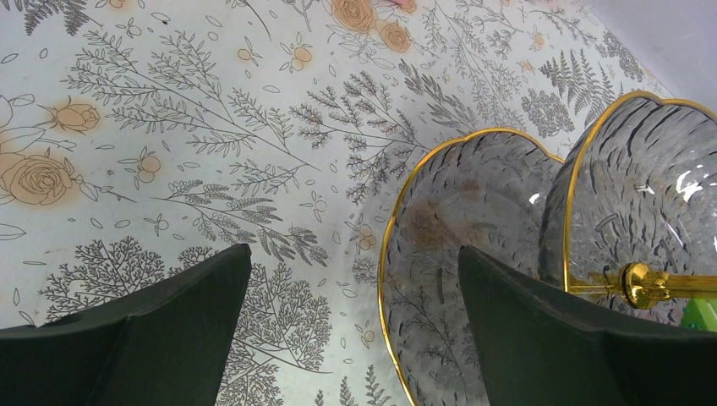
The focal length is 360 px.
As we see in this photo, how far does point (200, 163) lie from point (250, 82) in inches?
2.63

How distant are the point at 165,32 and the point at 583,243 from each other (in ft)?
0.904

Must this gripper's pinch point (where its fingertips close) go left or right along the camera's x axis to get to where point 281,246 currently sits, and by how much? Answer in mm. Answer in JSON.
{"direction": "left", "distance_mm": 48}

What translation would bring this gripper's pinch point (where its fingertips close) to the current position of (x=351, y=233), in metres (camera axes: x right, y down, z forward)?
(-0.004, 0.000, 0.106)

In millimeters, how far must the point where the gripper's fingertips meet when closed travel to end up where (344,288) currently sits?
103

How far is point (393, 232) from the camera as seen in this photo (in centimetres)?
26.5

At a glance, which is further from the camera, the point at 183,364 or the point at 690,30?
the point at 690,30

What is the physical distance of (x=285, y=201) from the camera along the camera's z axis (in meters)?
0.240

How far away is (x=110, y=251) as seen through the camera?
0.195m

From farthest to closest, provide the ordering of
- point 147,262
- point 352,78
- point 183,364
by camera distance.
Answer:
point 352,78 > point 147,262 > point 183,364

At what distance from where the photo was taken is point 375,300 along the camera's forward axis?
25.4cm

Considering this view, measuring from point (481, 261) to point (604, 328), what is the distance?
0.057 metres

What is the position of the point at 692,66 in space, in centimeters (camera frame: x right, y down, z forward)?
(43.5, -18.4, 47.2)

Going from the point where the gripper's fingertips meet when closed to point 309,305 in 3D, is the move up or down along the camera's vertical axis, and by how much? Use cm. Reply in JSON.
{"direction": "down", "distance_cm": 4.5}

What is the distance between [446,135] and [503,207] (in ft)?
0.264

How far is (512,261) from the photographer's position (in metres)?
0.309

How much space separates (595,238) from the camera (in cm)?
19.0

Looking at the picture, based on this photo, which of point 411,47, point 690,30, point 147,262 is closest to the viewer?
point 147,262

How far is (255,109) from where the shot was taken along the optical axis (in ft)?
0.800

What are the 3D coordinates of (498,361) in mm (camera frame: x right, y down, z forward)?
(41, 46, 108)

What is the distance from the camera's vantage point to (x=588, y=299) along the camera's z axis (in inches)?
7.24

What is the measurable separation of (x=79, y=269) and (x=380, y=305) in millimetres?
164

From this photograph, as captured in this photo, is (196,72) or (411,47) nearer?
(196,72)

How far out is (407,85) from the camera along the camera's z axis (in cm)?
30.1

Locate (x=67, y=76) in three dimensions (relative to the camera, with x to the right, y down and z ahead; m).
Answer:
(-0.165, -0.074, 0.203)

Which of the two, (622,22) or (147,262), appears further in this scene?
(622,22)

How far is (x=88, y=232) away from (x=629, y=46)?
1.982 ft
